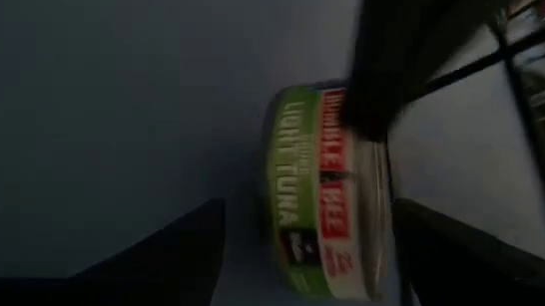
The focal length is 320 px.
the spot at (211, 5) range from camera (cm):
17.8
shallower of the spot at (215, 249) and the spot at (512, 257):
spot at (512, 257)
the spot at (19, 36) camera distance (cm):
11.5
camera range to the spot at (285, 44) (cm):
20.8
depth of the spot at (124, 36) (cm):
14.0
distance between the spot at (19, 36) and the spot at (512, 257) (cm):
16.0
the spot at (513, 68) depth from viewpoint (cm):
57.0
